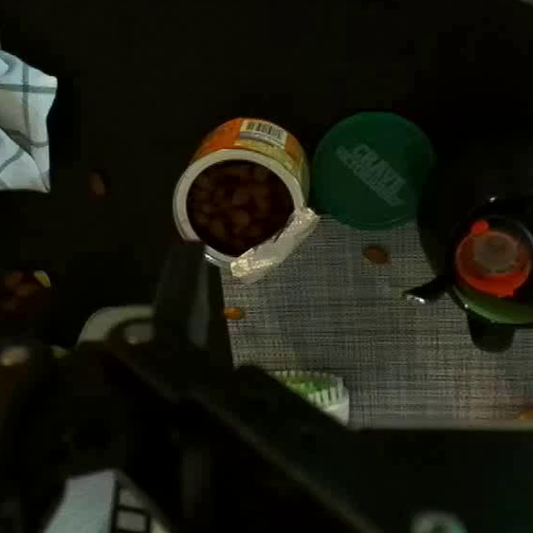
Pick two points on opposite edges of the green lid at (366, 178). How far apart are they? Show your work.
Actual size ~ 9.1 cm
Endpoints: (351, 228), (388, 112)
Apparent size = sqrt((388 - 351)**2 + (228 - 112)**2) = 122 px
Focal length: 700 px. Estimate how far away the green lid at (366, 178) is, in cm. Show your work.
Distance = focal length * actual size / apparent size = 700 * 9.1 / 122 = 52.2 cm
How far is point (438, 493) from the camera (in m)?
0.074
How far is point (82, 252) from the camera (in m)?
0.559
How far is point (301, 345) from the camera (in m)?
0.573
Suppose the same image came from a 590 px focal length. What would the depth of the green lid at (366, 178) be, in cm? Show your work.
Distance = focal length * actual size / apparent size = 590 * 9.1 / 122 = 44.0 cm
